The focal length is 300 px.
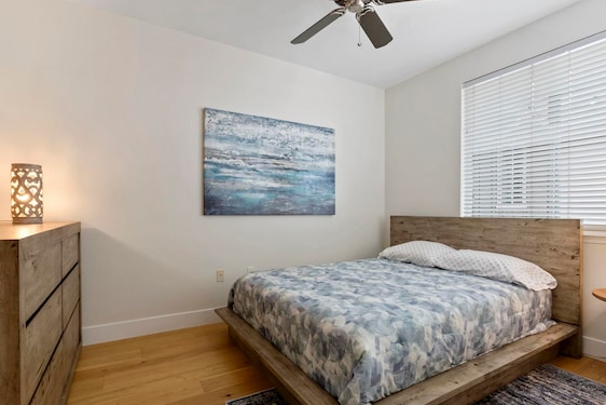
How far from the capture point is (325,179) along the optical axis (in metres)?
3.52

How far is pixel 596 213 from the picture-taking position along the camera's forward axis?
2272 mm

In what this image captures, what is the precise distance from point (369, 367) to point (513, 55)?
9.91 ft

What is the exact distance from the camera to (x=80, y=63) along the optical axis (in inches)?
92.7

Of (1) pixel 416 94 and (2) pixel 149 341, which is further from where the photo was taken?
(1) pixel 416 94

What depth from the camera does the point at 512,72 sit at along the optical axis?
9.29 ft

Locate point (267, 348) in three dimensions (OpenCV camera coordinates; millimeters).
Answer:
(-215, 881, 1765)

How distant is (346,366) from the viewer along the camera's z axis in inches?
49.8

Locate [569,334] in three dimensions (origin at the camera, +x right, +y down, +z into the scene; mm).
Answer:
(1865, 926, 2119)

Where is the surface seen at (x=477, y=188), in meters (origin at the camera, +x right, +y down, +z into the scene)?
(1.75, -0.14, 3.08)

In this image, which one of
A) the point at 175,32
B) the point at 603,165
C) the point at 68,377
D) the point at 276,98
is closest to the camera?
the point at 68,377

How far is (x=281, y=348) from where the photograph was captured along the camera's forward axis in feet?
5.63

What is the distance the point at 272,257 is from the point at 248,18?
7.28ft

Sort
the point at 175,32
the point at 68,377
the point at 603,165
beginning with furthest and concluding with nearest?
the point at 175,32 → the point at 603,165 → the point at 68,377

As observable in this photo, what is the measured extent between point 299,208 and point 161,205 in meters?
1.40

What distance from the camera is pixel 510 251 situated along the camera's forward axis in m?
2.63

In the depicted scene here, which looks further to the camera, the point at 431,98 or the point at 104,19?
the point at 431,98

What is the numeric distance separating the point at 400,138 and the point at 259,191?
1991 mm

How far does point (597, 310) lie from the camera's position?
87.9 inches

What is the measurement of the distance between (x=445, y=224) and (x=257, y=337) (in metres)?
2.30

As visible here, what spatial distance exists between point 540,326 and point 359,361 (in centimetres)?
172

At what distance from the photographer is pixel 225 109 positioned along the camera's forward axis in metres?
2.93

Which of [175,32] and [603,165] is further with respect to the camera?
[175,32]
